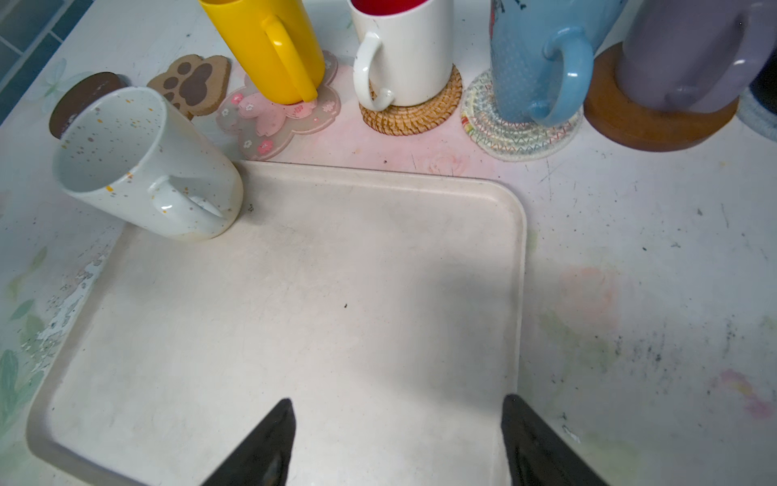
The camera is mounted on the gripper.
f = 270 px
Is the separation between the speckled mug and the tool tip below 9.1 cm? no
